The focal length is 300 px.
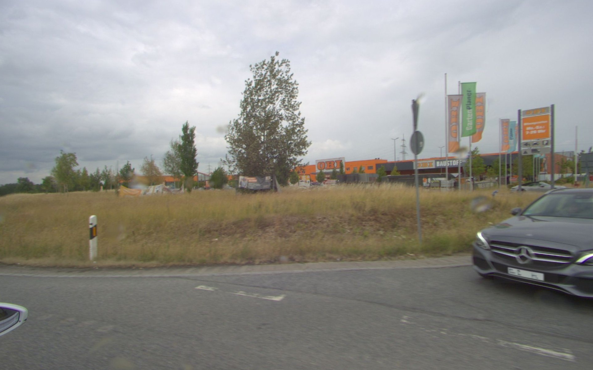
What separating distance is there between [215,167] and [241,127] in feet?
119

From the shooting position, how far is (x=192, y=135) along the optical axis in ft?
92.4

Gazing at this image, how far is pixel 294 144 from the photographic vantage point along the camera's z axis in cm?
2425

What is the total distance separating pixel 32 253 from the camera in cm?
706

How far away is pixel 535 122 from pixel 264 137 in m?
22.4

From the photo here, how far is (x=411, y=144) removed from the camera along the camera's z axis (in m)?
8.13

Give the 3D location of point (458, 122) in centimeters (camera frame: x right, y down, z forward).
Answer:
(1283, -480, 2420)

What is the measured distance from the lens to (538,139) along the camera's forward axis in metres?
25.0

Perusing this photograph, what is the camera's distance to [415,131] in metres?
7.82

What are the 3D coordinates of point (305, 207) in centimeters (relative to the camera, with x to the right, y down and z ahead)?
(33, 82, 1140)

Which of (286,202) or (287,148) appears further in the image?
(287,148)

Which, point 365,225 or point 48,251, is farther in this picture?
point 365,225

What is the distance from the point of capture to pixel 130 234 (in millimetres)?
9302

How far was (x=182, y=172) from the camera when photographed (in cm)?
3362

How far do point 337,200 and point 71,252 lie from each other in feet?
26.8

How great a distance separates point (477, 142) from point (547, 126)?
500 centimetres

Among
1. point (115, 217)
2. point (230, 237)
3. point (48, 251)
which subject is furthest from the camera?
point (115, 217)

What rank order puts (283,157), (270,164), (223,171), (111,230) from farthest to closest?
(223,171)
(283,157)
(270,164)
(111,230)

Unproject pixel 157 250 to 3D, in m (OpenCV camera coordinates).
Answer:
(-3.54, 1.60, 7.72)

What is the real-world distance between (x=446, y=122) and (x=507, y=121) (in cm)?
2631

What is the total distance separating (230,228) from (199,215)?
1738 millimetres

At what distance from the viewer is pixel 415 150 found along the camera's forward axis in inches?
312

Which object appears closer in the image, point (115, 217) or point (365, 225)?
point (365, 225)
